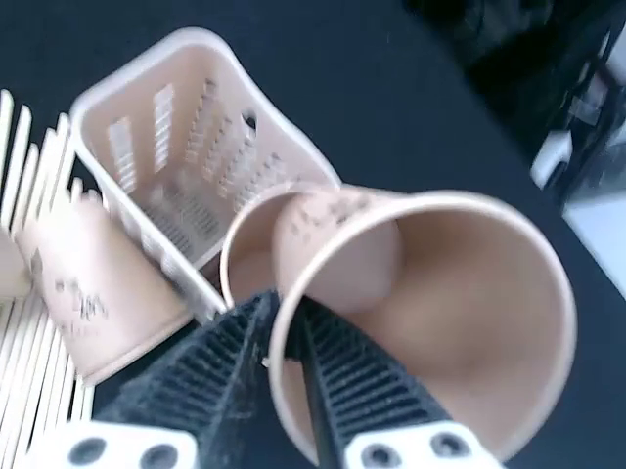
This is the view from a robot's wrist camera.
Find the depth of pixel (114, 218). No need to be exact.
roughly 25 cm
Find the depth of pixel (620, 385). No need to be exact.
roughly 46 cm
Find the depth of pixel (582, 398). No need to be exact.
roughly 44 cm
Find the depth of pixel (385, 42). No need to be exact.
roughly 41 cm
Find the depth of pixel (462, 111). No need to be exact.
roughly 43 cm
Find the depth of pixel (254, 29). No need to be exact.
roughly 36 cm
